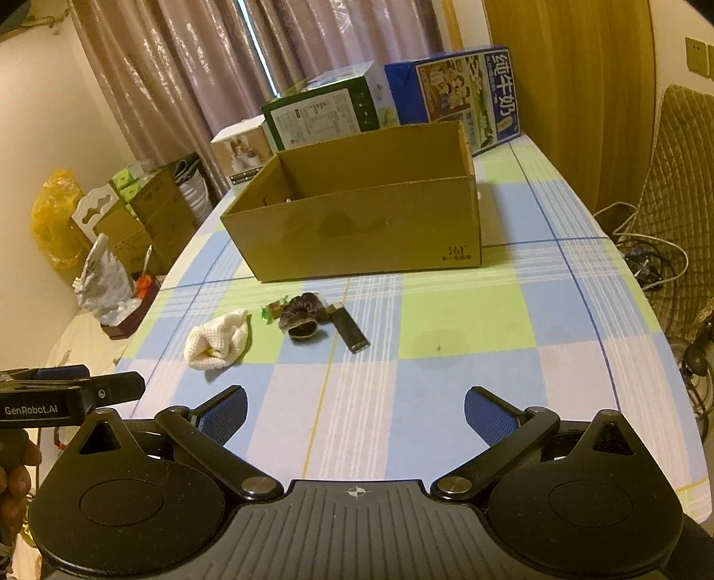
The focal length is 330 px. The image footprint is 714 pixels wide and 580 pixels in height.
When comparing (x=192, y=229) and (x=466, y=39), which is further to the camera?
(x=192, y=229)

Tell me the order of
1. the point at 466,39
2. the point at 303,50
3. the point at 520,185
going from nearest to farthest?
the point at 520,185
the point at 466,39
the point at 303,50

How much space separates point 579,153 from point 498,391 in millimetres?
794

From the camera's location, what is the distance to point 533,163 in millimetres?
554

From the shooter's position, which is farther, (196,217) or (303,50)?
(196,217)

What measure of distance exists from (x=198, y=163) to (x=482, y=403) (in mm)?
1875

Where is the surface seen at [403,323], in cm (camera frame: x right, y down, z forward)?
(5.4, 1.7, 38.3)

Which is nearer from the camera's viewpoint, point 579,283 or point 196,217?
point 579,283

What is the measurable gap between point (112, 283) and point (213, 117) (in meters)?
1.00

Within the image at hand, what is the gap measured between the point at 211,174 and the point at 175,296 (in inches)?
53.92

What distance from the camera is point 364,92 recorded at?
48.8cm

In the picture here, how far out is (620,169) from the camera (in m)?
0.69

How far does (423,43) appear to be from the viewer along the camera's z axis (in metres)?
1.13

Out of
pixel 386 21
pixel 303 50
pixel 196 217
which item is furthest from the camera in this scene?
pixel 196 217

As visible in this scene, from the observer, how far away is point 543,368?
290 millimetres

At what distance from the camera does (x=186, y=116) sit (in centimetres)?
139.5

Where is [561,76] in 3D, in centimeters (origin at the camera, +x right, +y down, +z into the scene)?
(49.7, -56.6, 54.8)

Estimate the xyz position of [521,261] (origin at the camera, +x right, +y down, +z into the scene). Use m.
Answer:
(0.215, -0.062, 0.396)

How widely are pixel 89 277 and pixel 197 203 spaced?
0.75 m

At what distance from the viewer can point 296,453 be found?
0.991ft

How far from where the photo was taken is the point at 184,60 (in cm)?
118.0

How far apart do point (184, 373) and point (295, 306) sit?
19.3 centimetres

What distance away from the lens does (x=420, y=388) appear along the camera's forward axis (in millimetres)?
319
